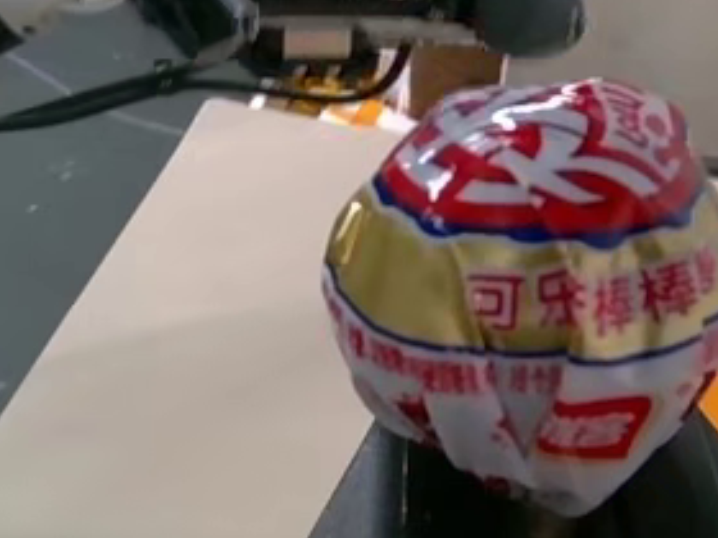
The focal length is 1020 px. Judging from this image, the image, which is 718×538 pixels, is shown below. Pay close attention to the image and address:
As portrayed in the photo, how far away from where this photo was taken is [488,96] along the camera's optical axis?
0.07 m

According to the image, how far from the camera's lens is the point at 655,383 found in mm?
63

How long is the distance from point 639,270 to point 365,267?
0.02 metres

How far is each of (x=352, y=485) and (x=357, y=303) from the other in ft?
0.04

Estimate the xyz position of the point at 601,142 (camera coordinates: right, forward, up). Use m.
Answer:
(0.016, 0.065, 0.008)

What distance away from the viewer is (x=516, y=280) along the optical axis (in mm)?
61

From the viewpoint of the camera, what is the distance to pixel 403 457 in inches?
2.76

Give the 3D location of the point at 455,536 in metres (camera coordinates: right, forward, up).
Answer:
(0.006, 0.065, -0.017)

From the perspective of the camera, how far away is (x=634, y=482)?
6.8cm

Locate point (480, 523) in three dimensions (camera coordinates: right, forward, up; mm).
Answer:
(8, 66, -17)

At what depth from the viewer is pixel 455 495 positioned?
0.220 ft

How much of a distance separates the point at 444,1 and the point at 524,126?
23.9 cm

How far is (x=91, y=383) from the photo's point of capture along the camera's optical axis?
0.46 metres

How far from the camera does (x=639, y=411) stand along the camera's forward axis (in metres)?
0.06

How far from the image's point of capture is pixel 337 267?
70 millimetres

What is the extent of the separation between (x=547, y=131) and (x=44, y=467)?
0.38 metres
